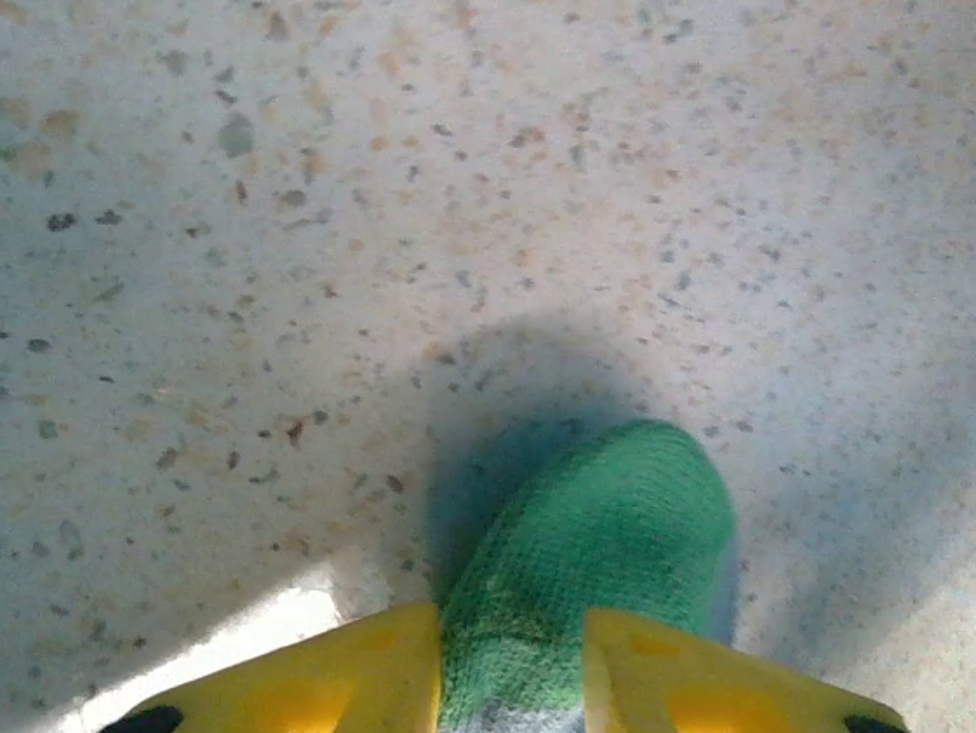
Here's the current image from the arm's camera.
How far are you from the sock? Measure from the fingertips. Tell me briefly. The gap from the gripper tips to the sock is around 1.1 inches.
